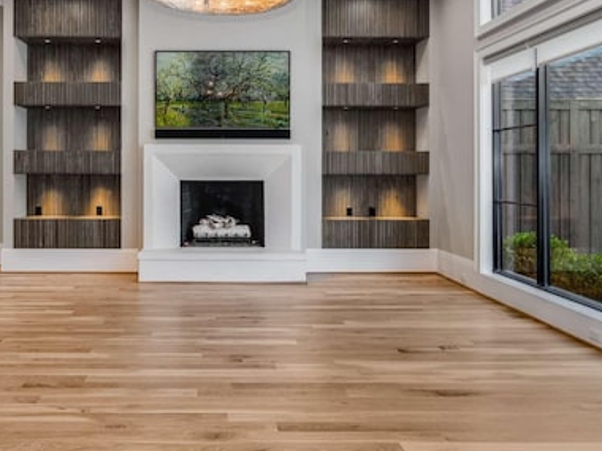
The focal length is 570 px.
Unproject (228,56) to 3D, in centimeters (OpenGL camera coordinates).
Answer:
(-80, 188, -617)

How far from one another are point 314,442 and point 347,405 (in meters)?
0.44

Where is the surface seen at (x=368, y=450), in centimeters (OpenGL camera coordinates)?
(25, -89, -244)

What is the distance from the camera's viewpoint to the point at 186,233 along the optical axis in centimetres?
644

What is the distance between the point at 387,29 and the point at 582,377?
4345 mm

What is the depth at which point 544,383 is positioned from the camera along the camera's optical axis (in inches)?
131

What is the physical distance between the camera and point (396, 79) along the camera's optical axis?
6.96m

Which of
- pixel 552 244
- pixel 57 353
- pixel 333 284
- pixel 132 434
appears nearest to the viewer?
pixel 132 434

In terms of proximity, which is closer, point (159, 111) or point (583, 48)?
point (583, 48)

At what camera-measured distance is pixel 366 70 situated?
6.93 metres

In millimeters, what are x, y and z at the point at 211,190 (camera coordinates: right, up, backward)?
(-1029, 401, -6469)

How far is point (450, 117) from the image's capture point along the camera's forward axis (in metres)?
6.29

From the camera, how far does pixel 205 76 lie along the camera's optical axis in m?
6.15

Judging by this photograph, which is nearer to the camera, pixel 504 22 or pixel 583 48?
pixel 583 48

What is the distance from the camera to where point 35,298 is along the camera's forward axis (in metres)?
4.96

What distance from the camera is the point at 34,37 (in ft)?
19.7

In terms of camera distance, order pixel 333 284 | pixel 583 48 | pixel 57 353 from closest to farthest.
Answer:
pixel 57 353 → pixel 583 48 → pixel 333 284

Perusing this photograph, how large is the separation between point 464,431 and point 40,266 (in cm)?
507

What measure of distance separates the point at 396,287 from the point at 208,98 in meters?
2.79

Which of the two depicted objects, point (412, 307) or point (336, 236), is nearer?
point (412, 307)

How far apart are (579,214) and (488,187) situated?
1.15 m

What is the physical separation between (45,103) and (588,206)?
17.5 ft

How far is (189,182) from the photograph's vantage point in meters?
6.36
